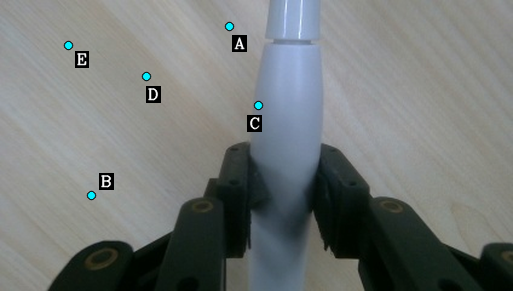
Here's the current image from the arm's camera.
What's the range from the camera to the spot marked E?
It's about 13.9 cm away.
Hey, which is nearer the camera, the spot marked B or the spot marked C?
The nearer one is the spot marked C.
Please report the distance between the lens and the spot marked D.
Around 14.1 cm.
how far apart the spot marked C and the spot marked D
My estimate is 8.6 cm.
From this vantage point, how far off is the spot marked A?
13.6 cm or so.
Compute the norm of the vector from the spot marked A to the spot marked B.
Approximately 12.3 cm.
